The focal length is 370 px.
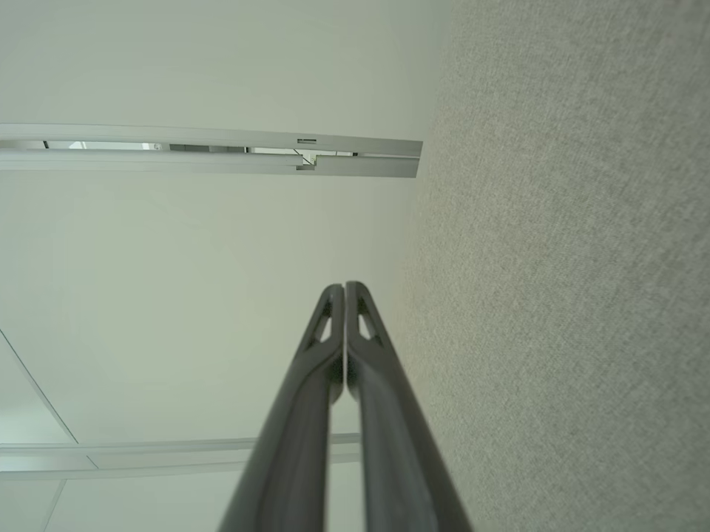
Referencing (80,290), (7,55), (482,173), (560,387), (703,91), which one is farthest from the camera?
(80,290)

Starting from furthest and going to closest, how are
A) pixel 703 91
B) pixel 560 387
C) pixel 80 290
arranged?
pixel 80 290, pixel 560 387, pixel 703 91

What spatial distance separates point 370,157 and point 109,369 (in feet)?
3.029

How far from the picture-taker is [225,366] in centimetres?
102.8

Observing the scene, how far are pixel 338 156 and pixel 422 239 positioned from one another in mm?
395

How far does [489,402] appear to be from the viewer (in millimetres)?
246

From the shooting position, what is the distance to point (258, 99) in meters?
0.630

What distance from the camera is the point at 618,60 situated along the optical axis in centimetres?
15.3

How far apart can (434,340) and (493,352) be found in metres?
0.098

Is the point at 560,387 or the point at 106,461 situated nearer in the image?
the point at 560,387

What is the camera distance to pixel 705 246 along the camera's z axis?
12.3 cm

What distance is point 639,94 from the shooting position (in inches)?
5.67

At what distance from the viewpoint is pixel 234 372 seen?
1043 millimetres

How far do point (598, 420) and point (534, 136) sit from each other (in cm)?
14.5

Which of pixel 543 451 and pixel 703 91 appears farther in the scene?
pixel 543 451

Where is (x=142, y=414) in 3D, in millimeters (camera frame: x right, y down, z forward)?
(-679, 475, 1119)

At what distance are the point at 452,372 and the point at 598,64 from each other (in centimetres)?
22.3

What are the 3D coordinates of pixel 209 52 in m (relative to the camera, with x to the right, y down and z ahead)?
(-0.239, -0.351, 0.579)

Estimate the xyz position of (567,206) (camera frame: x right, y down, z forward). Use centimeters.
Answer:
(10.2, -2.9, 18.1)

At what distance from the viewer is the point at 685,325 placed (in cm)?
13.0

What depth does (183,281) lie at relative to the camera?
0.837 m

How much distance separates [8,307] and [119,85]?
65.3cm

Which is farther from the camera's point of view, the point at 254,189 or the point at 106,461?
the point at 106,461
